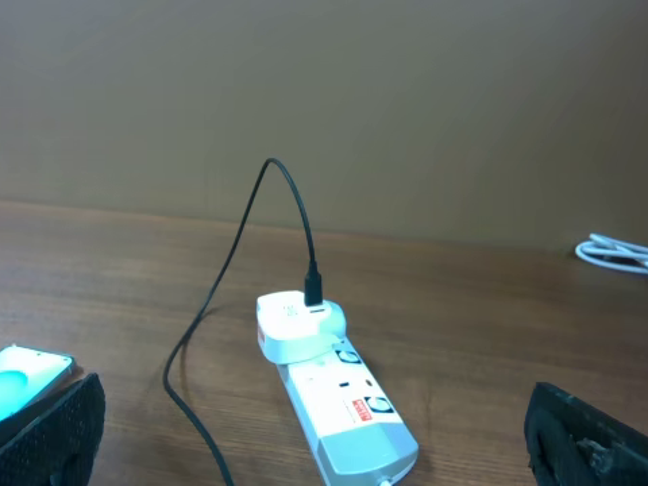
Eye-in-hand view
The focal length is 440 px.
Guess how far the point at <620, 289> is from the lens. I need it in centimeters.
The point at <620, 289> sits about 54.8 centimeters away.
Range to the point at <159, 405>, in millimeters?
About 330 millimeters.
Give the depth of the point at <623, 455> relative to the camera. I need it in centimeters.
It's about 6.7 centimeters away.
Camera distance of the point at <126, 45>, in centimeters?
Estimated at 56.5 centimeters.
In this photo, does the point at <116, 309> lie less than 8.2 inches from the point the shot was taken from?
Nope
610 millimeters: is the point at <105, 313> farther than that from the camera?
Nope
